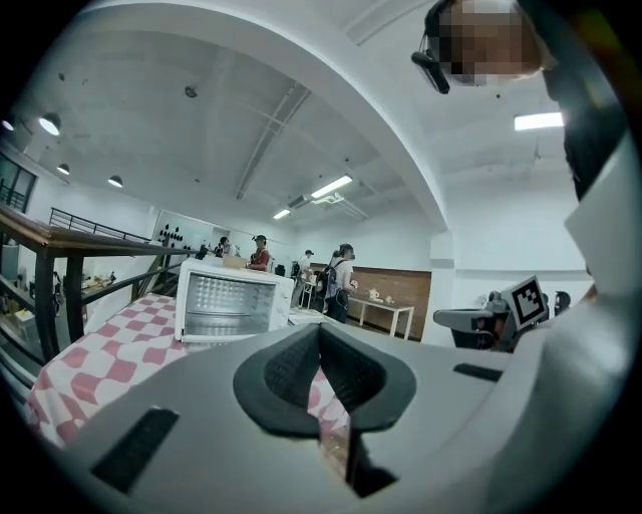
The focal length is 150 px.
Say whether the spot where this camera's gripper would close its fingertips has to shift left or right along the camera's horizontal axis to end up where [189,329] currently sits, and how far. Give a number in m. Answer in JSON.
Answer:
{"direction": "left", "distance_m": 0.468}

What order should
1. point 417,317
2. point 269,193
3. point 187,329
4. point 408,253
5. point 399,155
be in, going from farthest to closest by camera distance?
point 269,193, point 408,253, point 417,317, point 399,155, point 187,329

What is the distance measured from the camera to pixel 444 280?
7.394ft

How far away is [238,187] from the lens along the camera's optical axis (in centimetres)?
462.9

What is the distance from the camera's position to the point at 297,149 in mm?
2838

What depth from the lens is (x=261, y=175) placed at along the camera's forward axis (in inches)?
155.47

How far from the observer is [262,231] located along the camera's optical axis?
6.008 m

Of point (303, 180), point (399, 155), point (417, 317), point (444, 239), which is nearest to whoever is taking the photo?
point (399, 155)

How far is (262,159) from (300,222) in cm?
358.6

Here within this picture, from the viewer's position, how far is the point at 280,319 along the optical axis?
59.8cm

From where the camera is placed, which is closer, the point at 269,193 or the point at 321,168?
the point at 321,168

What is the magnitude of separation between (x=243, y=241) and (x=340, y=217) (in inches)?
151.59

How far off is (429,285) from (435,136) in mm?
2668

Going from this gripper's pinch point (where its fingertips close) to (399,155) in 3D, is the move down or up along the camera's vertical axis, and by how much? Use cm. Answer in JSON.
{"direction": "up", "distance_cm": 90.8}

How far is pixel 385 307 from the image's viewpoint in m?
2.210

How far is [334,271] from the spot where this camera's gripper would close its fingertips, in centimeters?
179.7

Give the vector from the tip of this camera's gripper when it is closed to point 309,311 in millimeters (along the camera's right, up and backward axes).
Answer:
(-81, -440, -1097)

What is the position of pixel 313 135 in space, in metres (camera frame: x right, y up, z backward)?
(-0.089, 2.191, -2.405)

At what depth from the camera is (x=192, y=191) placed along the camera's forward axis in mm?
4426

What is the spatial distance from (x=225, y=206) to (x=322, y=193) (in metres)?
4.130

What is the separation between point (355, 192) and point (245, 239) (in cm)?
445.7

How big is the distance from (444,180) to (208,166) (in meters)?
6.155

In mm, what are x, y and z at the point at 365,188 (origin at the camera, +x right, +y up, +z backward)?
(1161, 1579, -3460)

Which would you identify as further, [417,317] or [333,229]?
[333,229]

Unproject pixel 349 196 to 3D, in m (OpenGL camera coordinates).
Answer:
(0.859, 1.546, -3.965)

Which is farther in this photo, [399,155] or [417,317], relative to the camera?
[417,317]

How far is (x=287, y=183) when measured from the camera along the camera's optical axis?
4.226 meters
